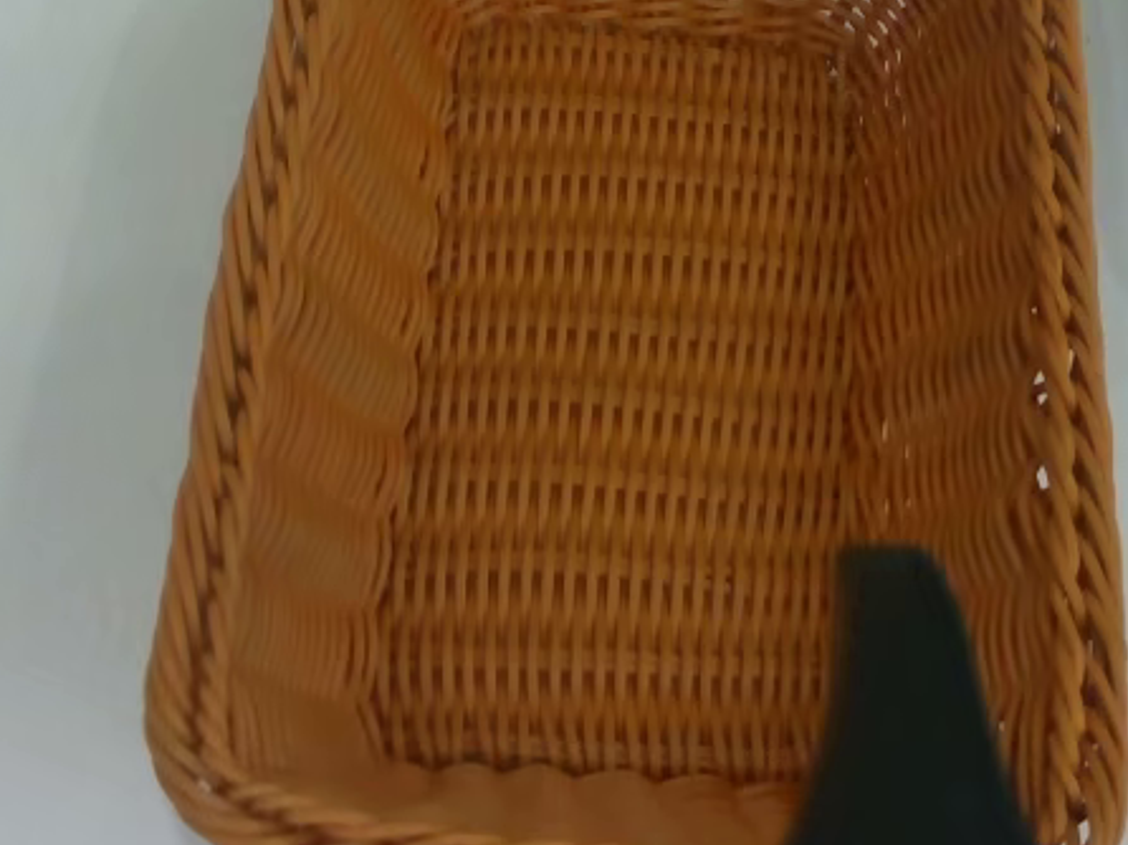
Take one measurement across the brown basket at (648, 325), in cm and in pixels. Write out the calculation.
True size ~ 20.4 cm
Edges: (208, 306), (1096, 306)
Apparent size = 1096 - 208 = 888 px
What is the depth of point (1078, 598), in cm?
33.2
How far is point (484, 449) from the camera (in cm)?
41.5
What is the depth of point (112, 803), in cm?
37.8
